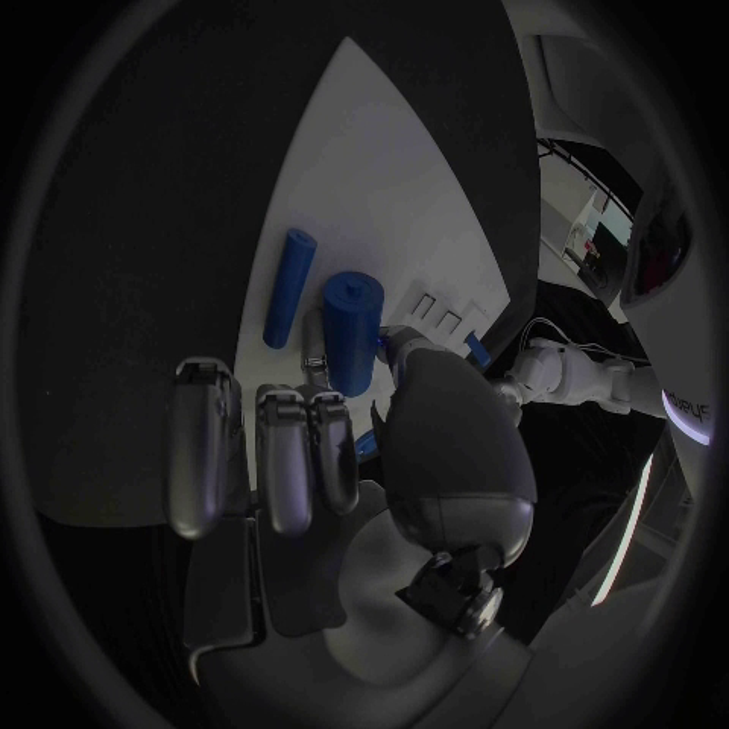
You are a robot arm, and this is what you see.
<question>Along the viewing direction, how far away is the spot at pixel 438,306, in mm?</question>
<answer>Approx. 163 millimetres.</answer>
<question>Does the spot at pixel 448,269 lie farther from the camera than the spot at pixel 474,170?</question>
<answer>Yes.</answer>
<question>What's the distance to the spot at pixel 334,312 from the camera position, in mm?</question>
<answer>Approx. 99 millimetres.</answer>
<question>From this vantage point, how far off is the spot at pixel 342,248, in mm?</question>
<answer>Approx. 102 millimetres.</answer>
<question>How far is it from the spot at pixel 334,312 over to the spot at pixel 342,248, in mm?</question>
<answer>Approx. 29 millimetres.</answer>
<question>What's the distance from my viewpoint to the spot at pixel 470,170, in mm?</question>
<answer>Approx. 105 millimetres.</answer>
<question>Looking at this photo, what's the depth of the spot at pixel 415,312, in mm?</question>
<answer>Approx. 158 millimetres.</answer>
